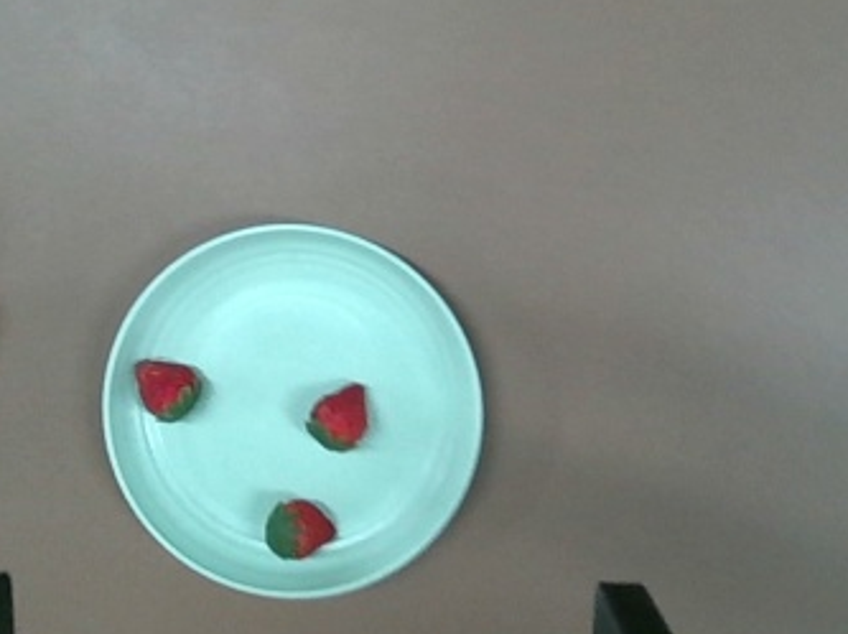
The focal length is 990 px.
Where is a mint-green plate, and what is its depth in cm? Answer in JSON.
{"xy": [283, 311], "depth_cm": 53.6}
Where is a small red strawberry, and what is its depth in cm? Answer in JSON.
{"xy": [169, 388], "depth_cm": 51.9}
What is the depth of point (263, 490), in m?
0.542
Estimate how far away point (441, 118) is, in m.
0.530
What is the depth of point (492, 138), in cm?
52.9
